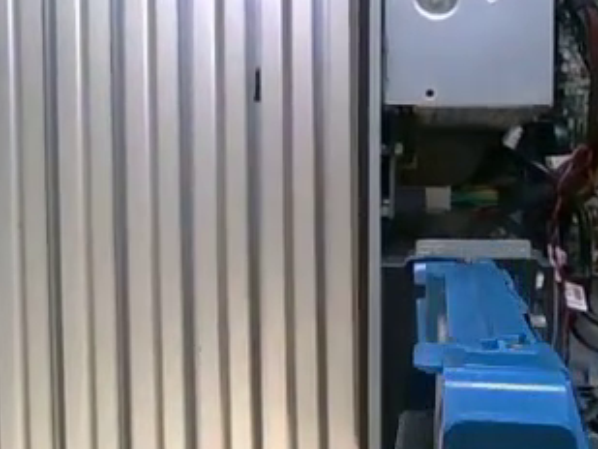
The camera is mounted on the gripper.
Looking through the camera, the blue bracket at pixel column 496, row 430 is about 104mm away.
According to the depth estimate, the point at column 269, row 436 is 485mm from the camera.
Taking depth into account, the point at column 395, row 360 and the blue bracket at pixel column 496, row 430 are 193mm apart.
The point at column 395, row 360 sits 296mm from the camera.
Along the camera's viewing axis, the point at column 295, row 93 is 478mm out.
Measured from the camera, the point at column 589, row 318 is 429mm away.
